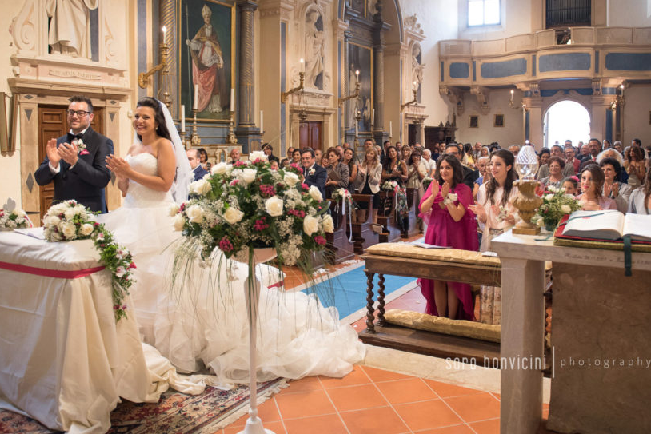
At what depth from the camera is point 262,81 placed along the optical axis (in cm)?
1194

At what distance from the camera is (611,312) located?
3.10 metres

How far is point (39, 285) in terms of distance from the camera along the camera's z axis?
10.9ft

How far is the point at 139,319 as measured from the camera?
4.09 meters

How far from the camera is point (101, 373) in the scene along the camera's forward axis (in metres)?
3.32

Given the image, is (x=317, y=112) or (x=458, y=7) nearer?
(x=317, y=112)

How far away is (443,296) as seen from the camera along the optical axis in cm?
499

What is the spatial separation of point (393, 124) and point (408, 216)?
739 cm

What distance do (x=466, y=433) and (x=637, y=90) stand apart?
20.2 m

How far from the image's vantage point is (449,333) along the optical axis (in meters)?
4.64

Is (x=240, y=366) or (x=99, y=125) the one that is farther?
(x=99, y=125)

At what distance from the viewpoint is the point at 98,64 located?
804 centimetres

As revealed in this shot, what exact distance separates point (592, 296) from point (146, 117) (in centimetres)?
304

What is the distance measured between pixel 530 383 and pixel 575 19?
63.3 feet

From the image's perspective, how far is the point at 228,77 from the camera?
11.1 meters

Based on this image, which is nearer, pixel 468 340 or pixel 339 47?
pixel 468 340

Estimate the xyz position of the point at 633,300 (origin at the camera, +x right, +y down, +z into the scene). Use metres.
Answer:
(1.57, 0.42, 3.04)

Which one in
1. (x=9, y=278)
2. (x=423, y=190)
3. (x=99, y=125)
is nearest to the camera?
(x=9, y=278)

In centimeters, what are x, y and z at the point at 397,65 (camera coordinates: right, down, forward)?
(201, -426, 1673)

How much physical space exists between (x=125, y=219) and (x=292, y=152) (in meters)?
6.16

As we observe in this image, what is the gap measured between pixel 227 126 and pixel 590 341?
29.3 ft

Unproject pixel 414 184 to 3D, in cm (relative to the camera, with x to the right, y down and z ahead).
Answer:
(162, -60, 1090)

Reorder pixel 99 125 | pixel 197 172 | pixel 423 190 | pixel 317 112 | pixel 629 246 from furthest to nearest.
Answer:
pixel 317 112, pixel 423 190, pixel 99 125, pixel 197 172, pixel 629 246
